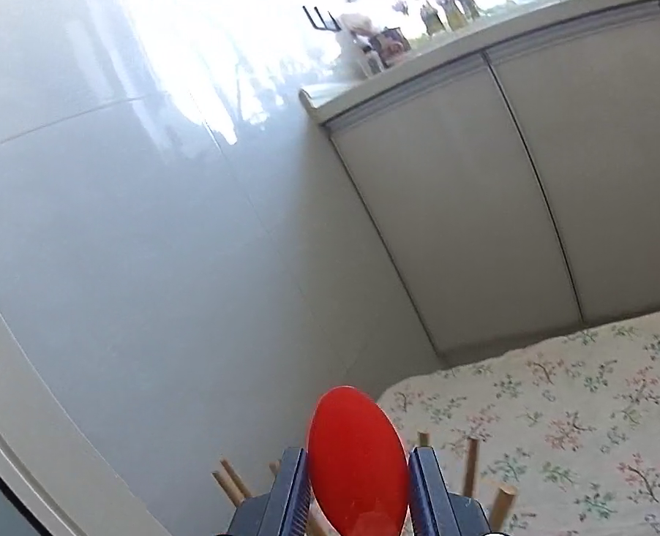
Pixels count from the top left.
Operator: Given the point at (263, 135) and the point at (19, 156), return the one closer to the camera.
Robot: the point at (19, 156)
Operator: At which pixel can you see a red spoon, and how far away, in metres? Answer "not visible" if you can't see it.
Robot: (364, 490), 0.108 m
Operator: is the point at (145, 280) more distant from the lens than the point at (274, 344)
Robot: no
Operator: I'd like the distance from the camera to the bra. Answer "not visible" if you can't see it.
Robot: not visible
